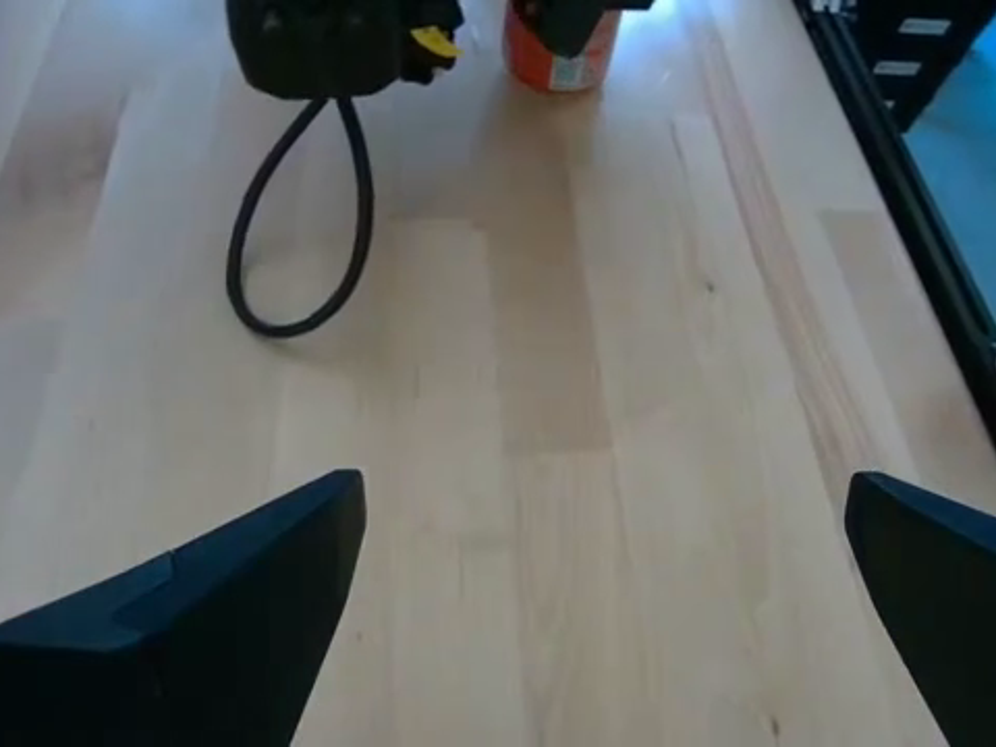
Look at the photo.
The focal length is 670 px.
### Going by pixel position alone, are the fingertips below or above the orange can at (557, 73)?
below

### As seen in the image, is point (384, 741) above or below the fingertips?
below

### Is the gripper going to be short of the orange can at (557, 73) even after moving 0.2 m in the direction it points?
yes

